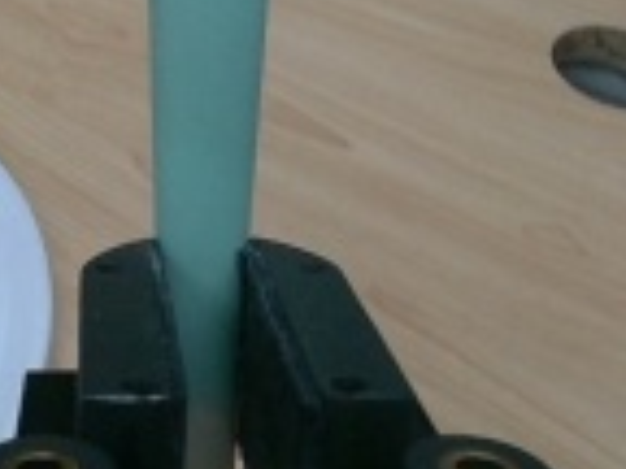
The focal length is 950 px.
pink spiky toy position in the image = not in the image
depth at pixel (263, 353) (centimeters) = 9.2
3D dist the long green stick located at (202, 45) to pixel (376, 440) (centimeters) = 3.8
